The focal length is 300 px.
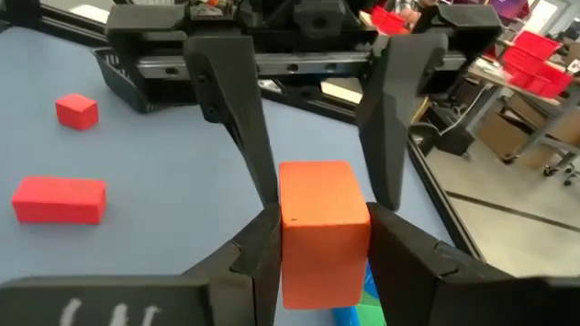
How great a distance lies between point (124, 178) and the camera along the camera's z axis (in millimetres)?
324

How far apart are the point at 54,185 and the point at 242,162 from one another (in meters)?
0.21

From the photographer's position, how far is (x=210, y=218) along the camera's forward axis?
1.053 feet

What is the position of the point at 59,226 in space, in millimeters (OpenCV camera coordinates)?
(-204, 56, 261)

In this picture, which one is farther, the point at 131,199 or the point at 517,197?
the point at 517,197

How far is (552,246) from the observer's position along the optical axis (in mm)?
2093

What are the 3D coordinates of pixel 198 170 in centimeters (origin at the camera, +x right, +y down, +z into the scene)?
(-11.4, 0.9, 37.0)

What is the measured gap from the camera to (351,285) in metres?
0.10

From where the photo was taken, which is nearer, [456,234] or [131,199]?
[131,199]

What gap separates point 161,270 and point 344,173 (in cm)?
21.8

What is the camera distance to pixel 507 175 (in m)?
2.80

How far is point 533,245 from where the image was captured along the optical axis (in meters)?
2.02

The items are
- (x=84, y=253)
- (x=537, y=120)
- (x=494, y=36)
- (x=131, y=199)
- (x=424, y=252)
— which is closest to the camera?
(x=424, y=252)

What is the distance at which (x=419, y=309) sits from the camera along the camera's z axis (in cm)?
6.5

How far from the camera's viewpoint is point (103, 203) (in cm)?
28.0

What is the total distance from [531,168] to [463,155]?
101.9 cm

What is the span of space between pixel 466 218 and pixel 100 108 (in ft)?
7.30

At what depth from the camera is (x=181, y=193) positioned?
334 mm

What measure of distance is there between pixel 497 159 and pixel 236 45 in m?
3.65

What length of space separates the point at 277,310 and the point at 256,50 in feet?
0.74

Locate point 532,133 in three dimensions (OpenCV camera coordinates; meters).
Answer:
(2.389, -0.289, 2.858)

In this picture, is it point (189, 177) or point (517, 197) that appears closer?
point (189, 177)

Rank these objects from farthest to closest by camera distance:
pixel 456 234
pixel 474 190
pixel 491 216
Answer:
pixel 474 190
pixel 491 216
pixel 456 234
